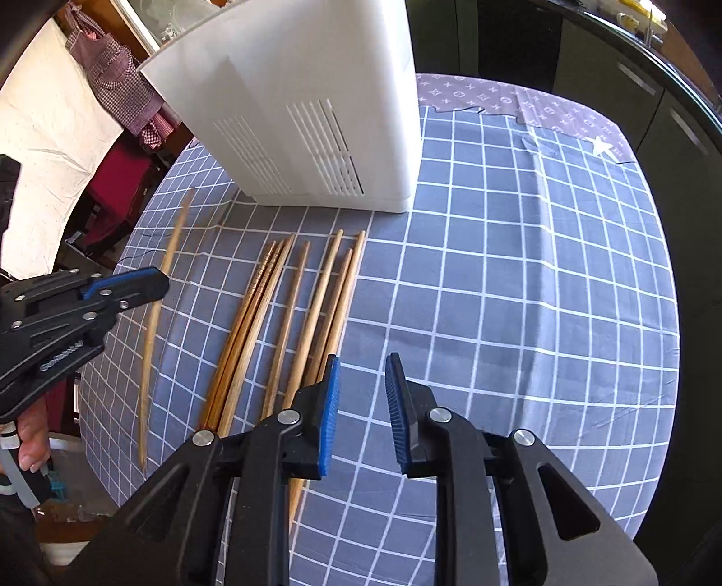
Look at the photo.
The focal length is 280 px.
From the viewpoint of this photo, the loose sticks at (289, 324) is 17.1 cm away.
The distance of point (187, 320) from point (298, 528) is about 17.6 cm.
The range from the camera to point (236, 202) is 22.8 cm.
The Euclidean distance from point (261, 396) to the loose sticks at (289, 324) measures 5.1 cm.
Point (187, 320) lies at roughly 19.6 cm from the camera.
